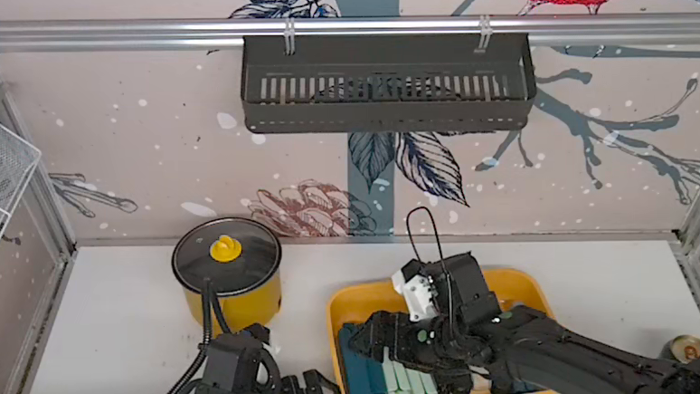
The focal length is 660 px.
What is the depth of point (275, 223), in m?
1.256
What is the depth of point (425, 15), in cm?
96.3
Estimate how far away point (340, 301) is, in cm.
106.3
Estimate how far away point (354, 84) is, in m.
1.070
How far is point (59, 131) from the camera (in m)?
1.088
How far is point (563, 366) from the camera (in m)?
0.639
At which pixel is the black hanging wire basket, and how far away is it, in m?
(334, 83), 1.082 m
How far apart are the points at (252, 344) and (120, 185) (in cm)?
57.6
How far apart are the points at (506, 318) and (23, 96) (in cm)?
82.3
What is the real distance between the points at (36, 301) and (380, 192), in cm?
65.9
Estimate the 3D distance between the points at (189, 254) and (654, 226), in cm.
87.5
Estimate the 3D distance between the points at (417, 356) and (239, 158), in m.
0.514
